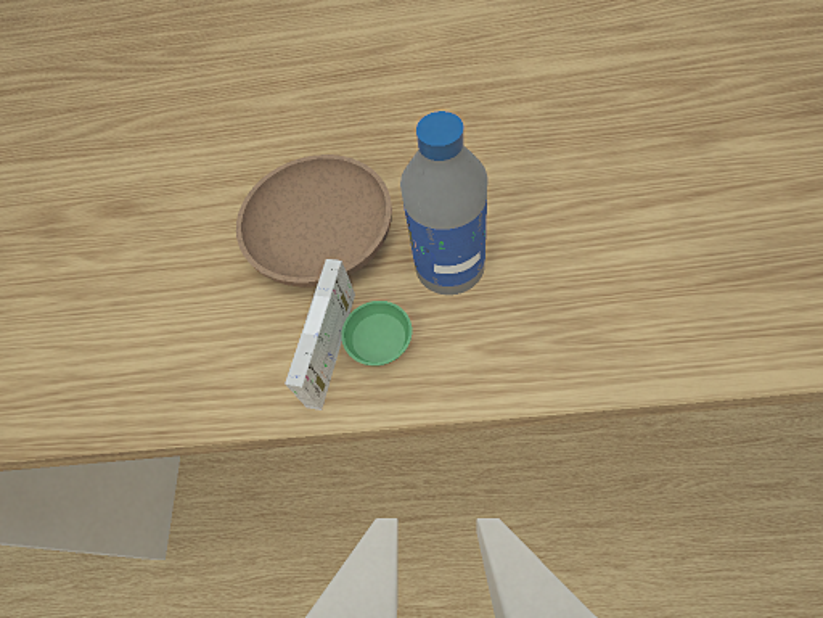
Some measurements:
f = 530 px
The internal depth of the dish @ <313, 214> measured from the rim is 26 millimetres.
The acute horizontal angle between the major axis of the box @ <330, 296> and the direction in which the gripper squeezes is 78°.
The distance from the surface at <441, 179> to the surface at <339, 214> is 185 millimetres.
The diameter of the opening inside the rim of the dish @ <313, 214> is 134 millimetres.
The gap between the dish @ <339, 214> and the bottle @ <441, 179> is 26 millimetres.
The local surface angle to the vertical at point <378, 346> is 90°.
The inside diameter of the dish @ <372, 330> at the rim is 54 millimetres.
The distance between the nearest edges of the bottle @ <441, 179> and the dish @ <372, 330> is 33 millimetres.
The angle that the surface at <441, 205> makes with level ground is 60°.
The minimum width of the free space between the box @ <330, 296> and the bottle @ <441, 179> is 57 millimetres.
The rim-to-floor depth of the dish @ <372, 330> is 11 millimetres.
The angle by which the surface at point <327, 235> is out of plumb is 90°.
